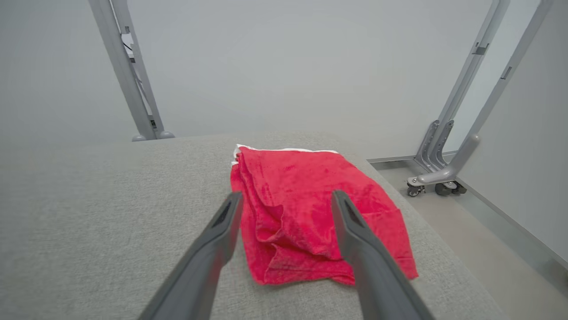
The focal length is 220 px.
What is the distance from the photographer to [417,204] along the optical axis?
2.390 ft

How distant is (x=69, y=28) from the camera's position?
0.448 m

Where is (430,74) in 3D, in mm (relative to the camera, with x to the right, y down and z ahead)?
(479, -332, 701)

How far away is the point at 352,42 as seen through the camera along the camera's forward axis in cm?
59.8

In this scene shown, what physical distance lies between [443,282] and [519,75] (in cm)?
70.7

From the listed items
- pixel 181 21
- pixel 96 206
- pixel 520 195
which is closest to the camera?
pixel 96 206

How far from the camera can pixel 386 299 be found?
2.37 inches

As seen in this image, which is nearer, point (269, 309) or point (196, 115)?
point (269, 309)

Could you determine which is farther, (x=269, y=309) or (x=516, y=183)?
(x=516, y=183)

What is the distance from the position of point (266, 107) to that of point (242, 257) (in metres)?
0.551

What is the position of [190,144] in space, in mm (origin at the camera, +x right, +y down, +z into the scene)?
(-151, -53, 357)

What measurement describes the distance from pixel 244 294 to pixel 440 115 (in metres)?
0.949

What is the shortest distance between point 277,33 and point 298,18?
0.204 ft

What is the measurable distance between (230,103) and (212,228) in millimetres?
614

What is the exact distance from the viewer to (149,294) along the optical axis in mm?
162

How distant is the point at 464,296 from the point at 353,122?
0.649m

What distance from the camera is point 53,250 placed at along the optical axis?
183 mm

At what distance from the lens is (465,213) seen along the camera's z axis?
700mm

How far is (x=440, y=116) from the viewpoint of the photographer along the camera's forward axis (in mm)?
812

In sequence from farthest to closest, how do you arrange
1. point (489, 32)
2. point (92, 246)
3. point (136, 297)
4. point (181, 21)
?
point (489, 32)
point (181, 21)
point (92, 246)
point (136, 297)

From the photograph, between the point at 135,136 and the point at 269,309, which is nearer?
the point at 269,309

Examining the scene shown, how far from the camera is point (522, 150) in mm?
558

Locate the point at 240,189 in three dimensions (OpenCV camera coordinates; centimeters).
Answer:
(-3.9, 1.1, 20.1)
